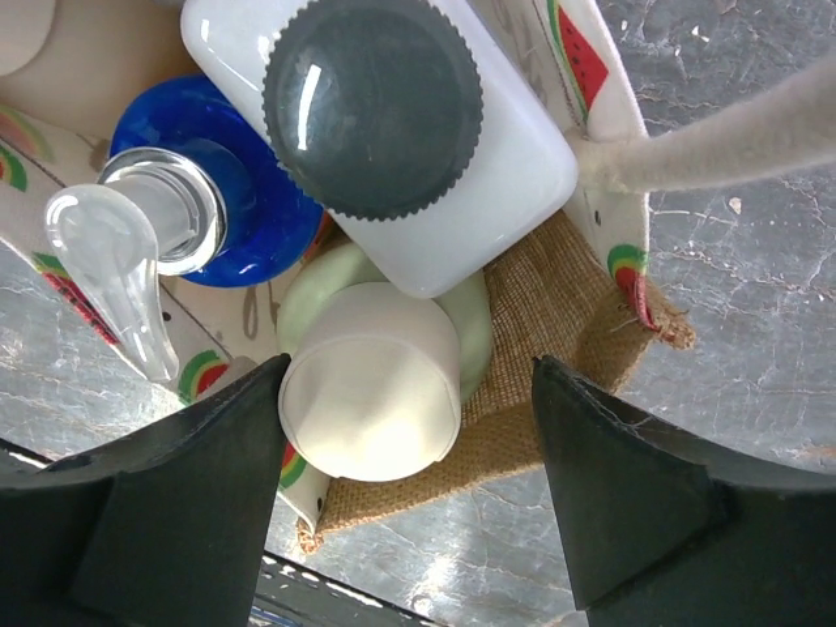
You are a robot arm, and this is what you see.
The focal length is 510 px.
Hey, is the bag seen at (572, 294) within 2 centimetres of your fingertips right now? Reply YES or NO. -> NO
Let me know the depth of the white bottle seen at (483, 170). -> roughly 9.6 centimetres
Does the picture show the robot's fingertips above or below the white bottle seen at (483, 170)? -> below
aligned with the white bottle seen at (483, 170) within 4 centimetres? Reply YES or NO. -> NO
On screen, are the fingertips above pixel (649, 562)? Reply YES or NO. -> YES
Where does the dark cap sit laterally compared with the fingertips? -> left 0.5 centimetres
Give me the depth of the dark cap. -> roughly 7.7 centimetres
